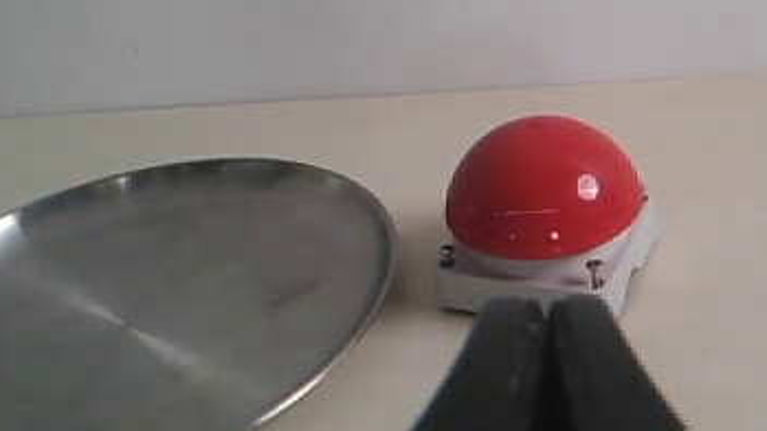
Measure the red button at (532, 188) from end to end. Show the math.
Actual span ≈ 8.7 cm
Opposite edges: (449, 188), (642, 188)
Span in pixels = 642 − 449 = 193 px
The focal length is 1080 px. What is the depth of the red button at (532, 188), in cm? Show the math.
Depth = focal length × actual span ÷ span in pixels = 1080 × 8.7 ÷ 193 = 48.7 cm
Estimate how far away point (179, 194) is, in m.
0.607
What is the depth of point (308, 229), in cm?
56.3
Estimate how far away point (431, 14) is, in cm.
70.3
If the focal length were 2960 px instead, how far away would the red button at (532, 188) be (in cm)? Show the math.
Depth = focal length × actual span ÷ span in pixels = 2960 × 8.7 ÷ 193 = 133.4 cm
